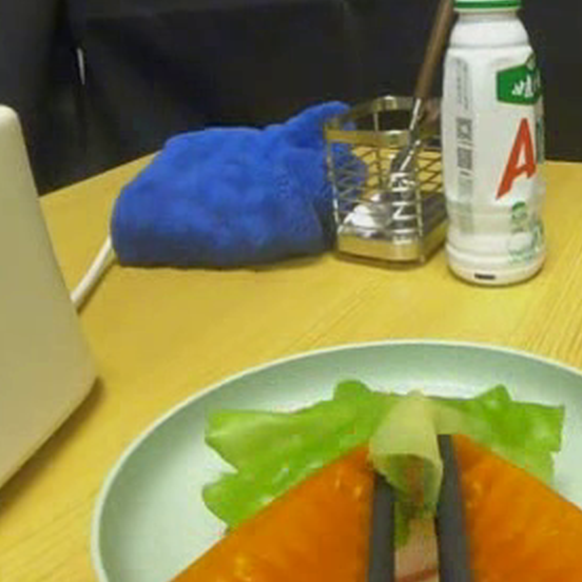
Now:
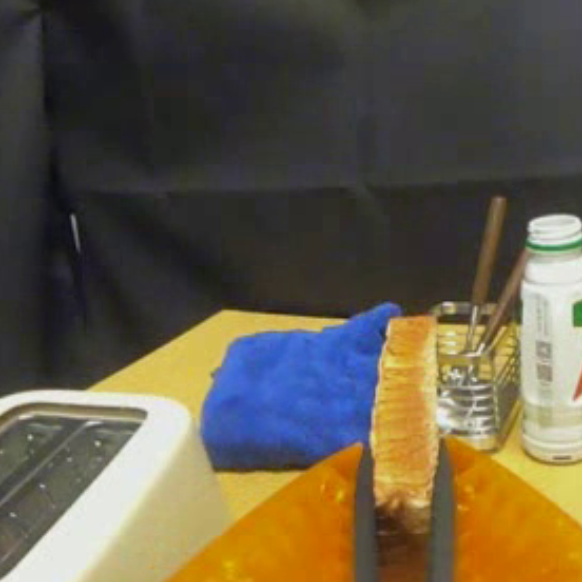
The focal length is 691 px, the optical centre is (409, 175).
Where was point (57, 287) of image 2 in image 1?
[60, 122]
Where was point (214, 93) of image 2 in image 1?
out of view
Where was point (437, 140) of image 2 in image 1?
out of view
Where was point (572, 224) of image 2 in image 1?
out of view
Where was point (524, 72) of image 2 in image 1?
out of view
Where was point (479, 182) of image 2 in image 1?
out of view
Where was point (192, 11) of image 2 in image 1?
out of view
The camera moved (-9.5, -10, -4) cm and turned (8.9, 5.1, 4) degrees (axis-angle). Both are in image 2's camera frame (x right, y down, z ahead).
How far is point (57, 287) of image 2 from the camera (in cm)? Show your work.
In image 1: (60, 122)
Lens distortion: too large to triangulate
Depth: about 101.7 cm
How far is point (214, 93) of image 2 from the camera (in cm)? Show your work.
In image 1: out of view, so can't triangulate
Depth: about 86.5 cm
